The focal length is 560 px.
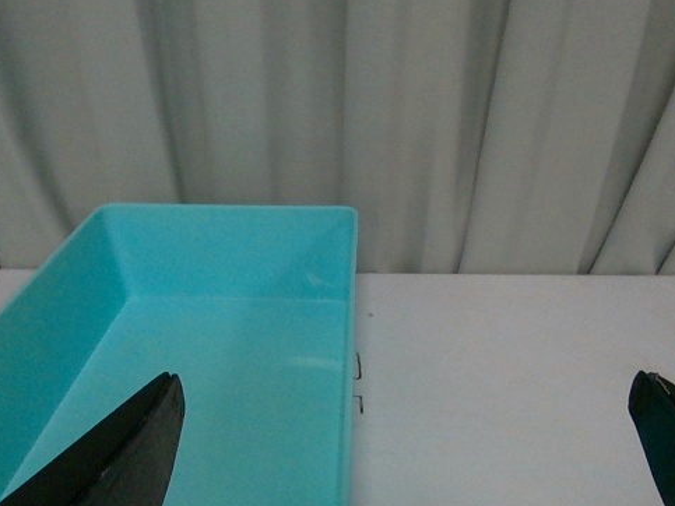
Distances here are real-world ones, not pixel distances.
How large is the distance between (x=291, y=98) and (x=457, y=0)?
164 millimetres

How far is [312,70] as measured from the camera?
1.629ft

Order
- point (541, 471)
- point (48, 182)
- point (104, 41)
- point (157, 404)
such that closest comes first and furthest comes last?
point (157, 404) → point (541, 471) → point (104, 41) → point (48, 182)

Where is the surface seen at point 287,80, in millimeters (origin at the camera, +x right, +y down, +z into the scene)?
(-44, -153, 498)

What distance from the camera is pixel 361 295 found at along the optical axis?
0.576 m

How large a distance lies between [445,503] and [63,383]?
0.308m

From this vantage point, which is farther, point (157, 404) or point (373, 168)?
point (373, 168)

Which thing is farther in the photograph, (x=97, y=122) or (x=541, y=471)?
(x=97, y=122)

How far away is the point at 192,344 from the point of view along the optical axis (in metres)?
0.505

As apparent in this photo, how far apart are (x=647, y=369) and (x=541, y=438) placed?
0.143 metres

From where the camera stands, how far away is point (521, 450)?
15.89 inches

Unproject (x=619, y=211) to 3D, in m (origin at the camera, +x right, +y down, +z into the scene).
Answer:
(0.291, -0.043, 0.568)

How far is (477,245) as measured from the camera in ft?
1.928

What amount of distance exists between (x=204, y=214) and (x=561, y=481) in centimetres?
36.3

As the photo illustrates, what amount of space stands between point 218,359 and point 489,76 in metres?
0.348

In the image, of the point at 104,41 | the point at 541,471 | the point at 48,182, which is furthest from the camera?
the point at 48,182

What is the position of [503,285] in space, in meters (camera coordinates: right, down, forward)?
(0.178, 0.035, 0.593)

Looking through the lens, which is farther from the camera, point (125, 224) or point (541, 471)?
point (125, 224)

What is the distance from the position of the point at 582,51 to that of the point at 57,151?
489 mm

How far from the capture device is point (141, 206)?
0.509 meters

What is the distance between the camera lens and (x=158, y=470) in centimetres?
9.0

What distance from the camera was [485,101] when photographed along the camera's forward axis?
1.677 ft

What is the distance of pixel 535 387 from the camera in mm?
461
